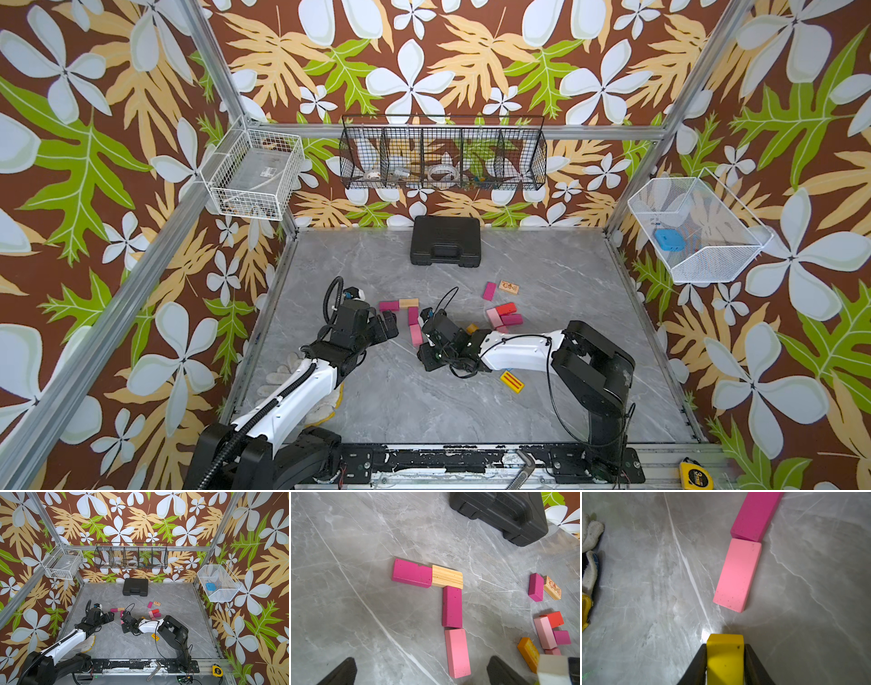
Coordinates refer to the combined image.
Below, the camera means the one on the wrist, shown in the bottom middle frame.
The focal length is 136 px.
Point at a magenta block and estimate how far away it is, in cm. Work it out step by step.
Position in the image: (451, 606)
Edges: (442, 607), (462, 607)
Span in the image = 462 − 442 = 20 px
Real span ≈ 3.3 cm
Distance = focal length × real span ÷ span in the image = 136 × 3.3 ÷ 20 = 22.4 cm
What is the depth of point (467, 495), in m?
0.256
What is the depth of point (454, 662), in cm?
19.2
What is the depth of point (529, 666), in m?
0.261
